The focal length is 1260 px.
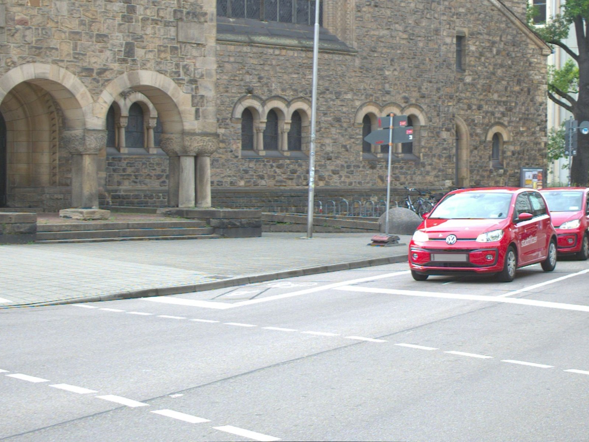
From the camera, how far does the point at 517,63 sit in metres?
50.5

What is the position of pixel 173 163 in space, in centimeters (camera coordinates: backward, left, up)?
(-3907, 373, 176)

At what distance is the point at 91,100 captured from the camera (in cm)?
2925

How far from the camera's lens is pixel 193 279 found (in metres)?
19.6

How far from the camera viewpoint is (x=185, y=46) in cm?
3078

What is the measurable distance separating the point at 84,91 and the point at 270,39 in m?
13.3

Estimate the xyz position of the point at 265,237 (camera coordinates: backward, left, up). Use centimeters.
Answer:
(-3022, 70, -39)

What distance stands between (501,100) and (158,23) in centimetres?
2284

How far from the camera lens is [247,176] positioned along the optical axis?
40.9 metres

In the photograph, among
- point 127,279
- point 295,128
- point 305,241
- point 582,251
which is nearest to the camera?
point 127,279

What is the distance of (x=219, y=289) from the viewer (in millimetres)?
19058

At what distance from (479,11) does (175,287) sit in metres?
33.0

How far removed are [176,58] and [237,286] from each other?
1230cm

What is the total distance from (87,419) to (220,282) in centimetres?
1112

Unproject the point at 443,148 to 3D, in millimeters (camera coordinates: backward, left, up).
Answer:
(-46539, -5508, 2666)

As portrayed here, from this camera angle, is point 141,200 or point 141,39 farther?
point 141,200

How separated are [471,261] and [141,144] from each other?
2125cm

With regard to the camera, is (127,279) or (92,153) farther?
(92,153)

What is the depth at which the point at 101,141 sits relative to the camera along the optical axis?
96.3ft

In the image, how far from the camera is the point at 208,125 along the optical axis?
103 ft

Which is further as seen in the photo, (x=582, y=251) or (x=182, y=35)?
(x=182, y=35)

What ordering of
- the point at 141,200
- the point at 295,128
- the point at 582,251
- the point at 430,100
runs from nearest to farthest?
the point at 582,251, the point at 141,200, the point at 295,128, the point at 430,100

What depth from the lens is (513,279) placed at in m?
19.5
